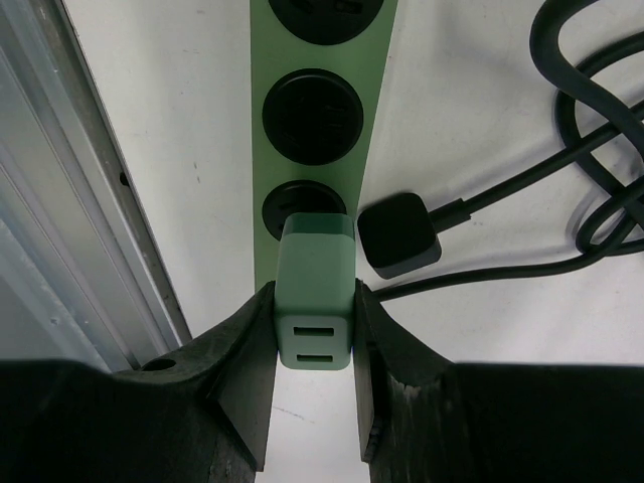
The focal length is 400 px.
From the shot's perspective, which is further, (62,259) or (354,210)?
(62,259)

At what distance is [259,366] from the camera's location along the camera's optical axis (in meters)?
0.093

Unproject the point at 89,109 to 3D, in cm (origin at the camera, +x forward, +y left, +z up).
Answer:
(17.2, 10.5, 5.7)

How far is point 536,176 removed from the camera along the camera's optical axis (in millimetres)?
175

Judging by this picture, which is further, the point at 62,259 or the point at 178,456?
the point at 62,259

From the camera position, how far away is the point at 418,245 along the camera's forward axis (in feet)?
0.600

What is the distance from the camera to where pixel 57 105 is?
169 mm

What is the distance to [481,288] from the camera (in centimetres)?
25.3

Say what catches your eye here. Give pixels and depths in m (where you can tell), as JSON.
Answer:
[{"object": "pale green plug", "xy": [314, 264], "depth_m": 0.131}, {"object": "black cord plug", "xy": [399, 233]}]

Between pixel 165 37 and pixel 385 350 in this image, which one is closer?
pixel 385 350

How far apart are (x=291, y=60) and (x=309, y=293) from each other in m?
0.077

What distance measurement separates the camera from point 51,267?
233 millimetres

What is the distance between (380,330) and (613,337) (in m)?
0.282

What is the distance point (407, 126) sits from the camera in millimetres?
179

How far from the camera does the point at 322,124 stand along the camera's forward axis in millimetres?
145

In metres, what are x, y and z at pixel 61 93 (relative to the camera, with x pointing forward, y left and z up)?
(0.165, 0.113, 0.062)

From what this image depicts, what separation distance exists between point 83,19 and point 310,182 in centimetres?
10.6

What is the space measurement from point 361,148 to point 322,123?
19 mm
